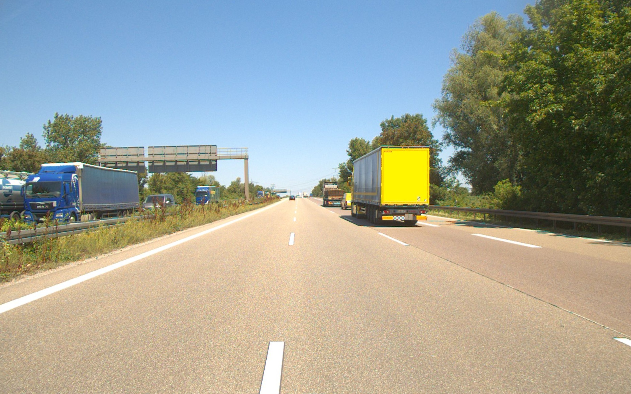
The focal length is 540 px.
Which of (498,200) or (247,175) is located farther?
(247,175)

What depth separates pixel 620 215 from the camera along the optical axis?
76.9 feet

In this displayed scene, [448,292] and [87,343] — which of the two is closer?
[87,343]

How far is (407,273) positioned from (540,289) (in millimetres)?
2686

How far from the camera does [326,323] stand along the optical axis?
6709 mm

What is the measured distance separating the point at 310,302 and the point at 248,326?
1.62 metres

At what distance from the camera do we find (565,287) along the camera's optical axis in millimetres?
9291

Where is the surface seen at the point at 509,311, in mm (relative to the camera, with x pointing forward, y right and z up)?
(7409, 2648, -1492)

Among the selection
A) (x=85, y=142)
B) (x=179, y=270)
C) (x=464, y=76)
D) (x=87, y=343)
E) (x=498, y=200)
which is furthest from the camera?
(x=85, y=142)

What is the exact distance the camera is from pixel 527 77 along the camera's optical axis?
26594 mm

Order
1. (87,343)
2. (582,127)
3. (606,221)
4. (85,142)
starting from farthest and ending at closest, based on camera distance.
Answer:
(85,142)
(582,127)
(606,221)
(87,343)

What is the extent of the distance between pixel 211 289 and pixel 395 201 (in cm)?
1917

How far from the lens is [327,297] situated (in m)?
8.37

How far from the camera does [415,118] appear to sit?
78991 millimetres

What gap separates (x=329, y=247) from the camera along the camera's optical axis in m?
16.9

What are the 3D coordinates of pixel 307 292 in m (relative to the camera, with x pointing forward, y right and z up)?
(8.86, -0.13, -1.48)

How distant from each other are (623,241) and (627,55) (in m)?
8.41

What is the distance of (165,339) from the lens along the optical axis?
5937 mm

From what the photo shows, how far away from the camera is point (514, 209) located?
30.4 m

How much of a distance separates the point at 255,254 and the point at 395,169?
13.9m

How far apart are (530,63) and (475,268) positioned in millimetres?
18233

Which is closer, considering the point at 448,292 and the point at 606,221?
the point at 448,292

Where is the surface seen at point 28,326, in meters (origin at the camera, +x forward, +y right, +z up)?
(6.69, -3.50, -1.51)
